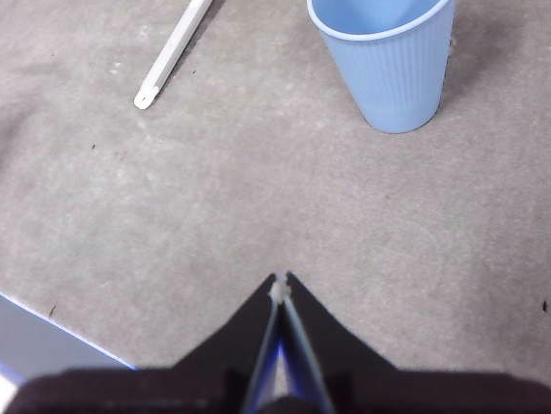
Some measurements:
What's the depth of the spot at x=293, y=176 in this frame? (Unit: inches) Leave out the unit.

13.1

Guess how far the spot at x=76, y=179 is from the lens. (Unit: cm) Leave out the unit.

41.7

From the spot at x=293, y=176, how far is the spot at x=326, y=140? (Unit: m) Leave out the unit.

0.038

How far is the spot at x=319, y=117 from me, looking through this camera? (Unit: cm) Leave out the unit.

34.9

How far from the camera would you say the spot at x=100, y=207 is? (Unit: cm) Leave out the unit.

39.1

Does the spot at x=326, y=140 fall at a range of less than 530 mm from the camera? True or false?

True.

